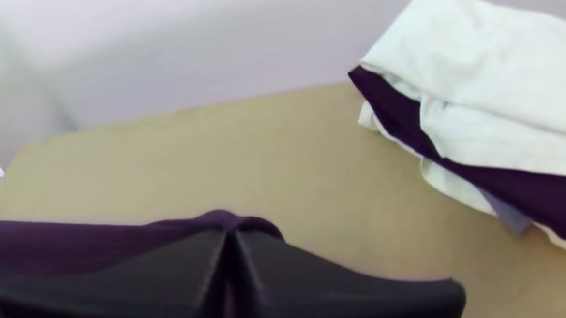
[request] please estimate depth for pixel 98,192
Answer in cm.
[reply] ~49.5 centimeters
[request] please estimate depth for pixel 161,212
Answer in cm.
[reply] ~42.6 centimeters
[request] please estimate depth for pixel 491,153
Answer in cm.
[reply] ~24.6 centimeters
